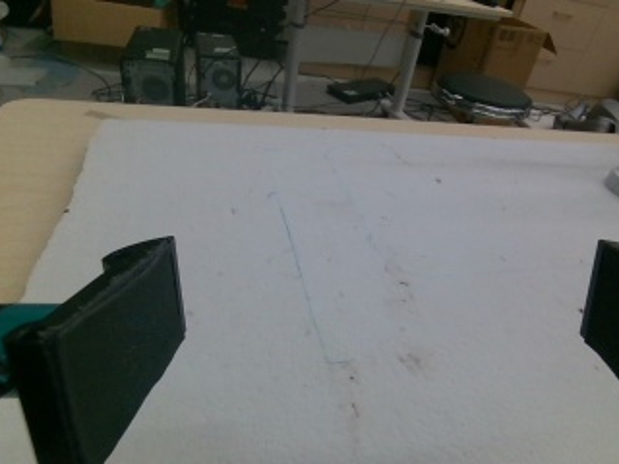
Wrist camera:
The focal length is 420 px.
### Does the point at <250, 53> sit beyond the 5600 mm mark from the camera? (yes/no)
no

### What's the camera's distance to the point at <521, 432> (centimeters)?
18.2

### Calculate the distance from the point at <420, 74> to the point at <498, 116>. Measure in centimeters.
151.2

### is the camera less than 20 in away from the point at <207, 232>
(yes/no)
yes

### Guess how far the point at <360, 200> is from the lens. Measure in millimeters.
321

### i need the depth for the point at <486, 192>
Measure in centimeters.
35.7

